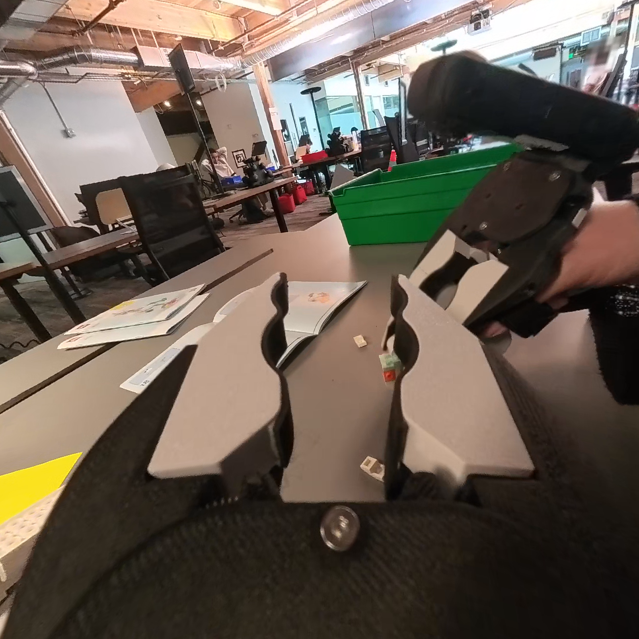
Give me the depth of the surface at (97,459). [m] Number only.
0.068

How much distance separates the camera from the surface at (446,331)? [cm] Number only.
9.6

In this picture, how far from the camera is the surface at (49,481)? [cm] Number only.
25.7

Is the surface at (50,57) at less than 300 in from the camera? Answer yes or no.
Yes.

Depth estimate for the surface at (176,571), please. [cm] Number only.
4.8

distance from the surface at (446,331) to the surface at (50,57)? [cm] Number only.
676.0

